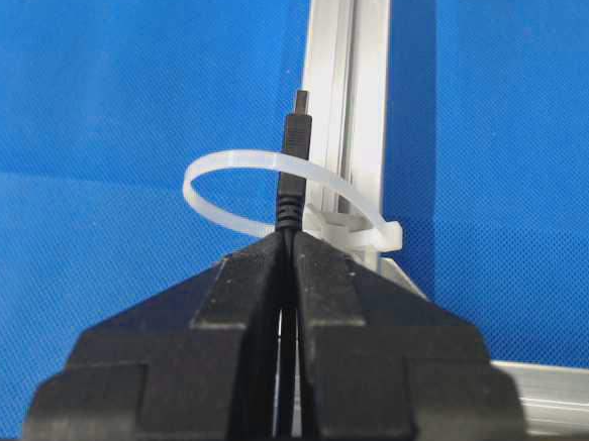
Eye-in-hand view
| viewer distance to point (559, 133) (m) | 0.25 |
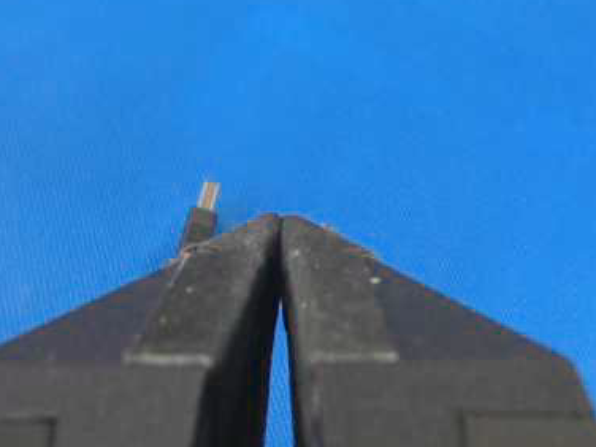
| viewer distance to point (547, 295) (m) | 0.30 |
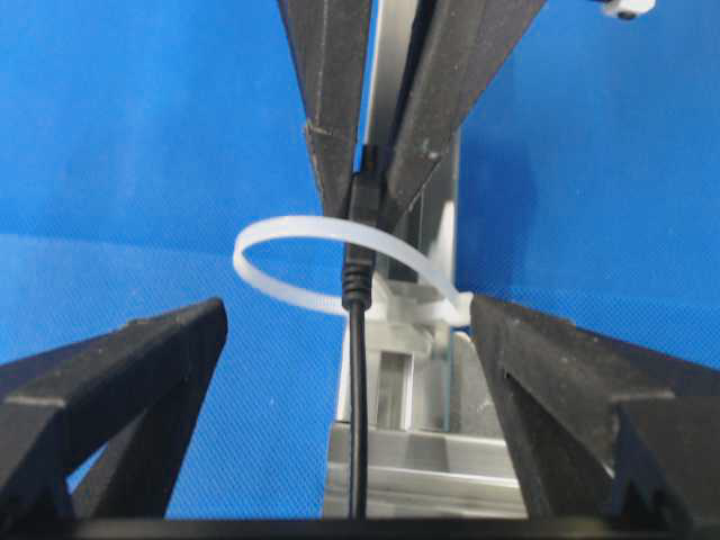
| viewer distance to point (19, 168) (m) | 0.25 |
